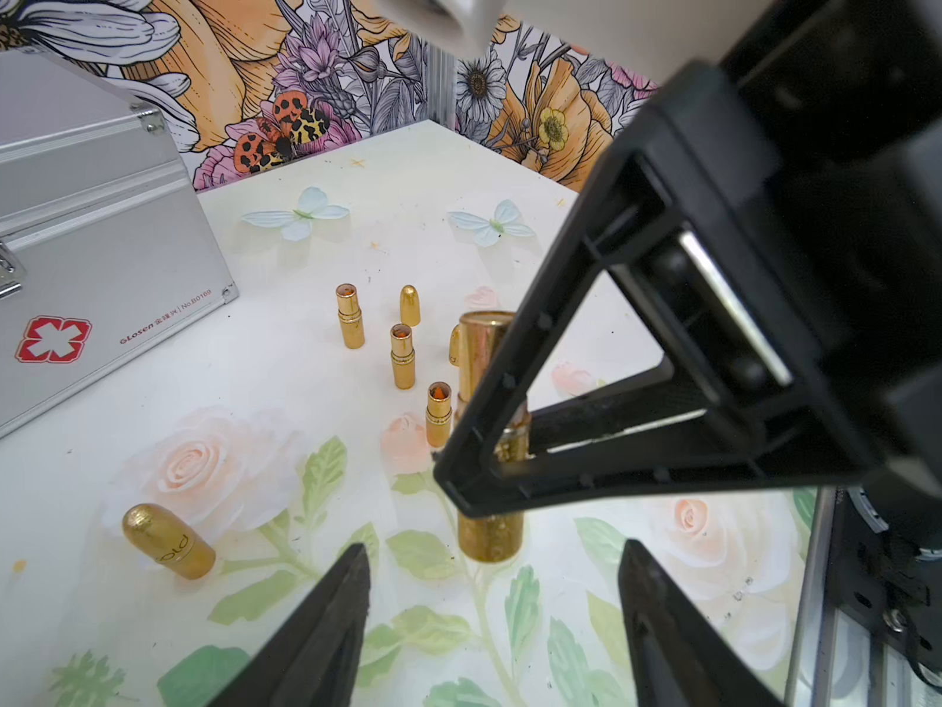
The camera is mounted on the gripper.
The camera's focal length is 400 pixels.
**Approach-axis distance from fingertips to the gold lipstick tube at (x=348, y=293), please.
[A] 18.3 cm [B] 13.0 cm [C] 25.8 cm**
[C] 25.8 cm

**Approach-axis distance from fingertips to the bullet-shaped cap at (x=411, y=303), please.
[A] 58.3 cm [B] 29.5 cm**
[B] 29.5 cm

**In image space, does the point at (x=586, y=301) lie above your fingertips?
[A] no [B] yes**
[B] yes

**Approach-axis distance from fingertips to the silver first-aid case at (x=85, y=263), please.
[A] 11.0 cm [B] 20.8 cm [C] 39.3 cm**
[B] 20.8 cm

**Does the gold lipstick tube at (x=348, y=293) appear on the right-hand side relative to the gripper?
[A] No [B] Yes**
[A] No

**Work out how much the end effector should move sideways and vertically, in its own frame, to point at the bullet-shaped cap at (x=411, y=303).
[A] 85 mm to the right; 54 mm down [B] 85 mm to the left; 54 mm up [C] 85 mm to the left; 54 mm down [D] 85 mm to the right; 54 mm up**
[C] 85 mm to the left; 54 mm down

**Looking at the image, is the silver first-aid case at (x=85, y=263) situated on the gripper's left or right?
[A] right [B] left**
[B] left

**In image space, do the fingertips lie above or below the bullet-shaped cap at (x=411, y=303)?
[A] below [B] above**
[A] below

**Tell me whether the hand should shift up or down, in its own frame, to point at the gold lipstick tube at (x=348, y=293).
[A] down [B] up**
[A] down

